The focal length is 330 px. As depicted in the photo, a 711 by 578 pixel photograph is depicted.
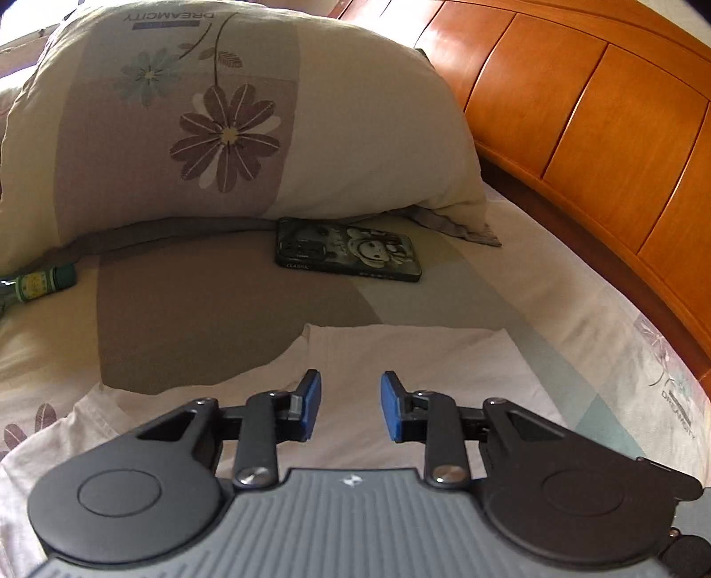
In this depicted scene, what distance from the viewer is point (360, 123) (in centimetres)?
32.5

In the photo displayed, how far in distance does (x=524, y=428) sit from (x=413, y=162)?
355mm

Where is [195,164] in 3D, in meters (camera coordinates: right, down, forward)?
(-0.146, -0.126, 0.265)

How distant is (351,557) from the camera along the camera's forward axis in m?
0.039

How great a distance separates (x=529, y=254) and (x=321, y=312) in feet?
1.206

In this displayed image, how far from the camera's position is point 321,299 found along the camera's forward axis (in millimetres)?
304

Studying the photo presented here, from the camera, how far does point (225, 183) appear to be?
290 mm

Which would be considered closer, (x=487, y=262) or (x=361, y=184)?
(x=361, y=184)

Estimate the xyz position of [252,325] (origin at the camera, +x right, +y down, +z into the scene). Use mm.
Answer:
(-82, 21, 264)

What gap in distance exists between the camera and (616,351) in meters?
0.340

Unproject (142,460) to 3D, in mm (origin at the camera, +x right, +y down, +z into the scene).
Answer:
(-47, 36, 57)

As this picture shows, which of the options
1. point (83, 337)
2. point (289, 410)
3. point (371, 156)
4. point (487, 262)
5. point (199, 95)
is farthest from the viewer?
point (487, 262)

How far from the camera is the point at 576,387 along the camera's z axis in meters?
0.286

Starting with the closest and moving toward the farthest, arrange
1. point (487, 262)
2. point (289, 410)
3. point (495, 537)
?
point (495, 537)
point (289, 410)
point (487, 262)

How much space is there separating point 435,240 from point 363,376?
0.250 meters

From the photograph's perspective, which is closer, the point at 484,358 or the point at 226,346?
the point at 226,346

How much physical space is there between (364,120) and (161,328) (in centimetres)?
29.1

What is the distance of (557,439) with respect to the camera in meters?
0.068

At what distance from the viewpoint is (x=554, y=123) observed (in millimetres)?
525

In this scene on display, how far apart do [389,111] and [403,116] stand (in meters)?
0.020

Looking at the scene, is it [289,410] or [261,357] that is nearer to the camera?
[289,410]

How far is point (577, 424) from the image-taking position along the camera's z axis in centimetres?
25.1

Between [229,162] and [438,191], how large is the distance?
10.38 inches
